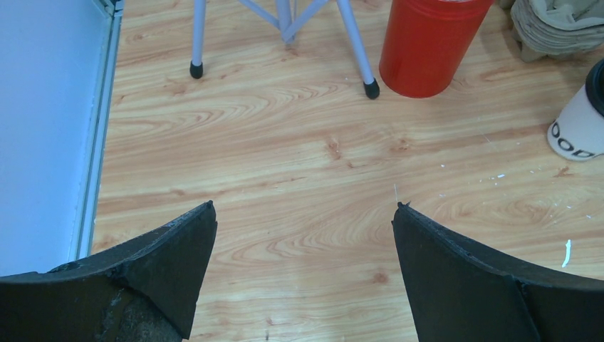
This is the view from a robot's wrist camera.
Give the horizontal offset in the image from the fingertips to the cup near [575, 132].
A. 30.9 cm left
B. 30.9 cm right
B
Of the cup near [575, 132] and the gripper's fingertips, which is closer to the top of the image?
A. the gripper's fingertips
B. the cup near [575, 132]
B
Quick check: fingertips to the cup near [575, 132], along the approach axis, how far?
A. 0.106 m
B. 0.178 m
B
